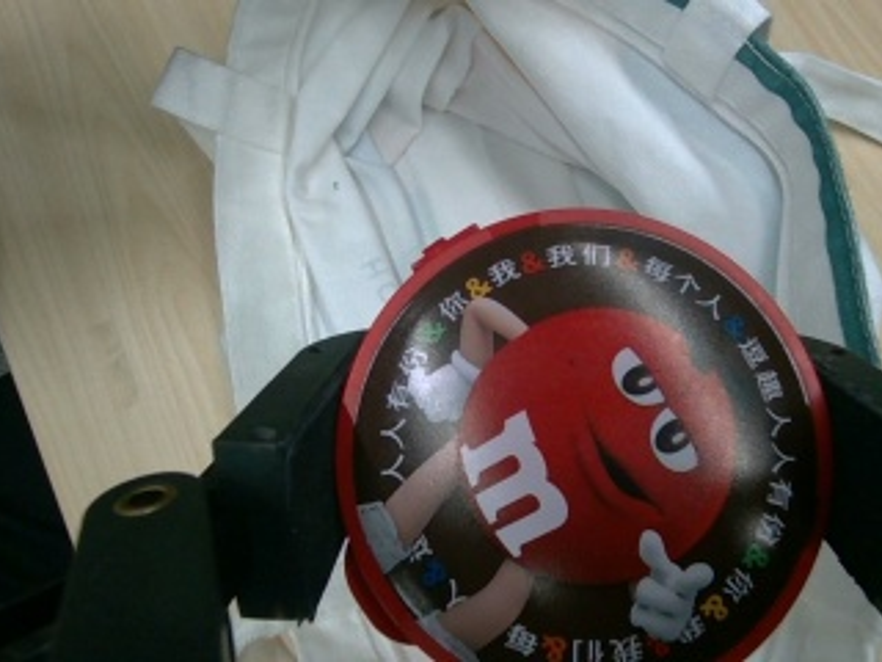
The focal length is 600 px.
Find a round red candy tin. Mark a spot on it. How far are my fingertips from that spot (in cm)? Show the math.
Where the fingertips would meet: at (564, 365), depth: about 11.2 cm
Round red candy tin: at (585, 445), depth: about 7.4 cm
Ahead = object depth - fingertip depth = 7.4 - 11.2 = -3.8 cm
Right of the fingertips: about 0.0 cm
Down from the fingertips: about 0.8 cm
Straight-line distance = sqrt(ahead^2 + right^2 + down^2) = sqrt((-3.8)^2 + 0.0^2 + 0.8^2) = 3.9 cm
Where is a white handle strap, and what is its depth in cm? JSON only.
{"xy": [864, 103], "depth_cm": 28.8}
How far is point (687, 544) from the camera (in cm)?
7.3
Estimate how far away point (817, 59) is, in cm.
29.8
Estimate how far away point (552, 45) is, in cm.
22.6
